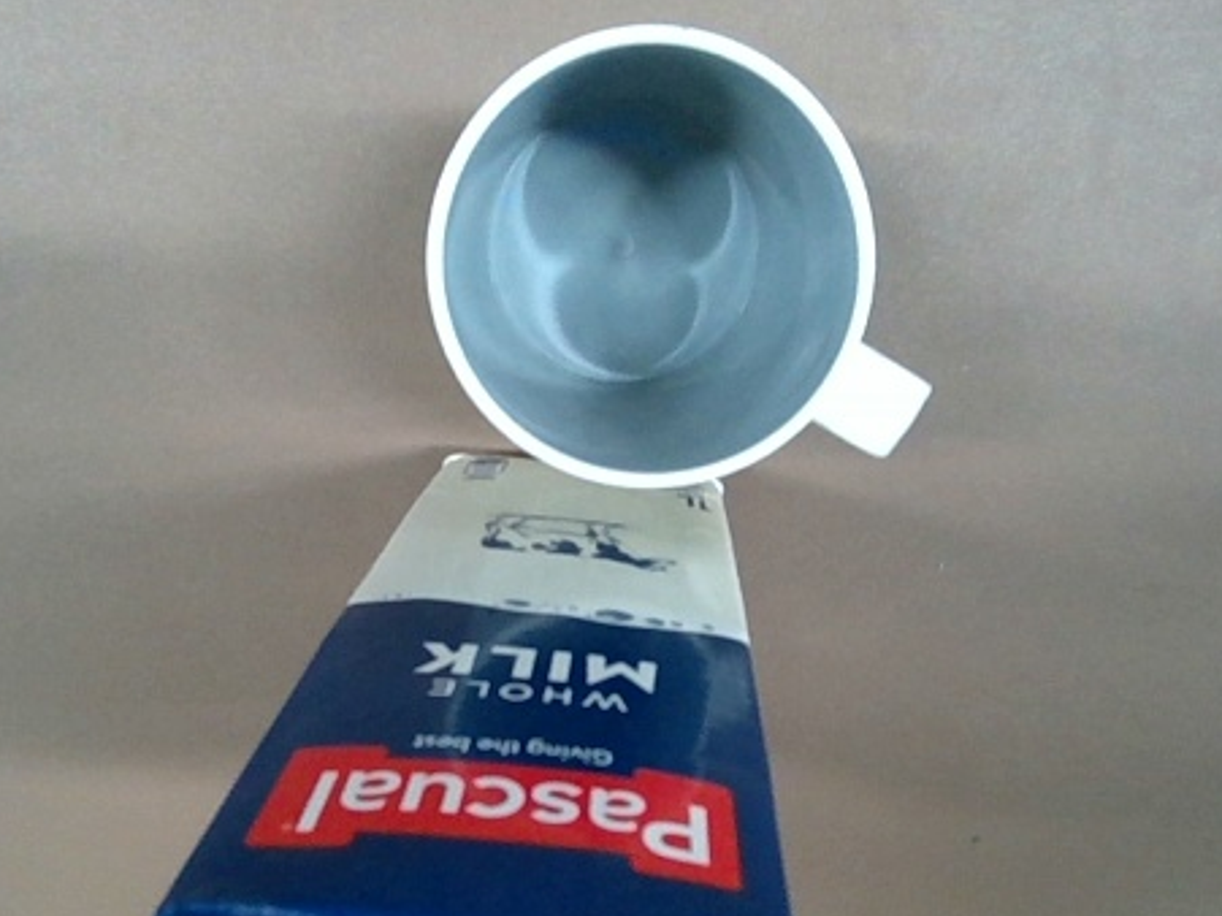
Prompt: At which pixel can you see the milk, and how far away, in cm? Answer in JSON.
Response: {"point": [510, 752], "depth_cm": 14}

